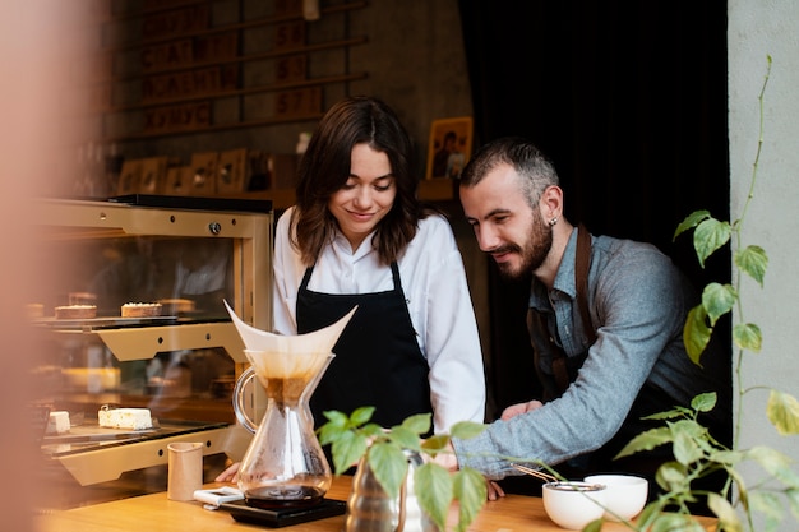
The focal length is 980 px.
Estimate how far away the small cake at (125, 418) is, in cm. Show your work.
Endpoints: (98, 418), (152, 419)
True size ≈ 10.9 cm
Size in the image = √((152 − 98)² + (419 − 418)²) = 54 px
Depth = focal length × true size ÷ size in the image = 980 × 10.9 ÷ 54 = 197.8 cm
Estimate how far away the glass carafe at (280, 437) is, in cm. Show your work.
Endpoints: (284, 352), (283, 505)
True size ≈ 23.2 cm
Size in the image = √((284 − 283)² + (505 − 352)²) = 153 px
Depth = focal length × true size ÷ size in the image = 980 × 23.2 ÷ 153 = 148.6 cm
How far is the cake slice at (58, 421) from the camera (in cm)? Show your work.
Endpoints: (46, 424), (71, 424)
True size ≈ 4.5 cm
Size in the image = 71 − 46 = 25 px
Depth = focal length × true size ÷ size in the image = 980 × 4.5 ÷ 25 = 176.4 cm
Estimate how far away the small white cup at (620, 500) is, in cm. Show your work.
Endpoints: (584, 481), (648, 481)
True size ≈ 10.2 cm
Size in the image = 648 − 584 = 64 px
Depth = focal length × true size ÷ size in the image = 980 × 10.2 ÷ 64 = 156.2 cm
